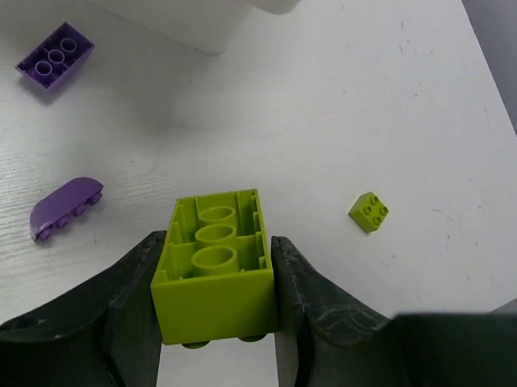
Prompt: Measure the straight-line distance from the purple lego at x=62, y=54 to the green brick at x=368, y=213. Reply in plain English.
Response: The 3D distance between the purple lego at x=62, y=54 and the green brick at x=368, y=213 comes to 0.341 m.

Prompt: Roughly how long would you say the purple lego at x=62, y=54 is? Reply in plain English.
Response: The object referred to as the purple lego at x=62, y=54 is roughly 0.060 m long.

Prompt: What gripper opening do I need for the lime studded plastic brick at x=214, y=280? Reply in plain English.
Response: From the image, the width of the lime studded plastic brick at x=214, y=280 is estimated at 0.031 m.

